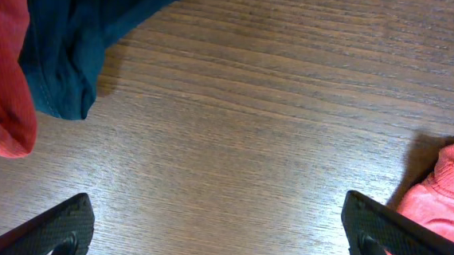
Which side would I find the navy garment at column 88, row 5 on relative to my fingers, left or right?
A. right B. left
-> B.
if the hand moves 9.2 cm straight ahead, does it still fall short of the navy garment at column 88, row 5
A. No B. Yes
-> A.
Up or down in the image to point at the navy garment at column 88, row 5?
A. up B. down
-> A.
